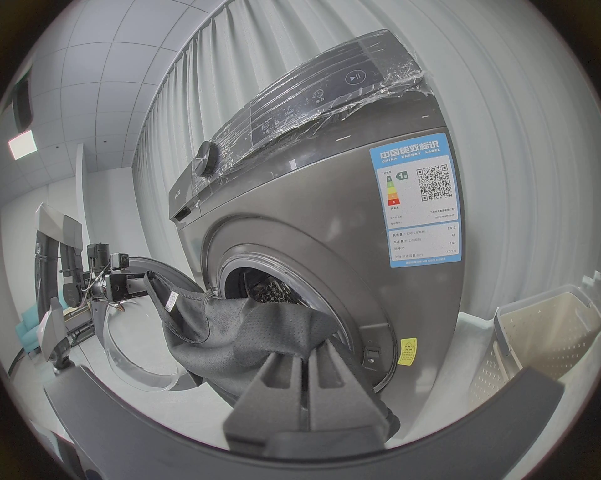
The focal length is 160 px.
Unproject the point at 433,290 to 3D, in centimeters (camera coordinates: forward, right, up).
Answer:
(12.3, 12.6, -4.8)

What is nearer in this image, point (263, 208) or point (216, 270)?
point (263, 208)

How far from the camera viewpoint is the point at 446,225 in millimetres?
106

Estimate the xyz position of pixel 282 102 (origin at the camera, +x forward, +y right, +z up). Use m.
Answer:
(0.141, -0.019, 0.146)

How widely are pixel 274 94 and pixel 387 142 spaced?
138 millimetres

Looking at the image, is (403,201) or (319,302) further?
(319,302)

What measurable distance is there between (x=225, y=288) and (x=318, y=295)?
24.4cm

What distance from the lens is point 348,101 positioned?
0.106 m

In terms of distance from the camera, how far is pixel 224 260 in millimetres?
312

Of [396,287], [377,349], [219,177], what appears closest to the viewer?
[396,287]

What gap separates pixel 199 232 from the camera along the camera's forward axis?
12.56 inches

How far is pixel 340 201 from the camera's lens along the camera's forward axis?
148 mm

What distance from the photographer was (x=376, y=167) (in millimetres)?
122

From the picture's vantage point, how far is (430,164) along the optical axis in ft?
0.328

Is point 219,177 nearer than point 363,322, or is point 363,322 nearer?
point 363,322

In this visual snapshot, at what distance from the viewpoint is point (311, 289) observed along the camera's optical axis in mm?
209

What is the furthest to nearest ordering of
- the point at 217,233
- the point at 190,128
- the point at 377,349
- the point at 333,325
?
the point at 190,128 → the point at 217,233 → the point at 377,349 → the point at 333,325

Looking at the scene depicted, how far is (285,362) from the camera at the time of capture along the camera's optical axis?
6.1cm

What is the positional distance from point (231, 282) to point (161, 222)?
2393 mm

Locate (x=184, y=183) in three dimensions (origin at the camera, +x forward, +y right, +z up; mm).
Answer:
(299, -253, 123)

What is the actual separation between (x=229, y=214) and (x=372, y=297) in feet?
0.747

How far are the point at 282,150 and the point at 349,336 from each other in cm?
24.6

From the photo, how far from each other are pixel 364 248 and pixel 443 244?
0.072m
